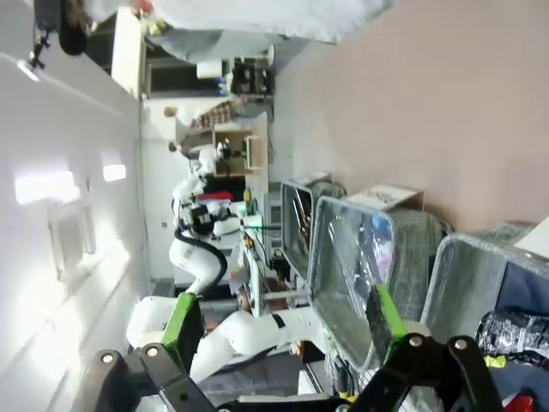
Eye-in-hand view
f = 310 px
the spot at pixel x=245, y=140 depth estimate	2.33 m
the spot at pixel x=298, y=333 vs the spot at pixel x=57, y=142 closest	The spot at pixel x=298, y=333
distance camera to the spot at pixel x=110, y=126	3.61 m
the spot at pixel x=127, y=367 observed depth	0.09 m
nearer the camera, the spot at pixel x=422, y=27 or the spot at pixel x=199, y=96	The spot at pixel x=422, y=27
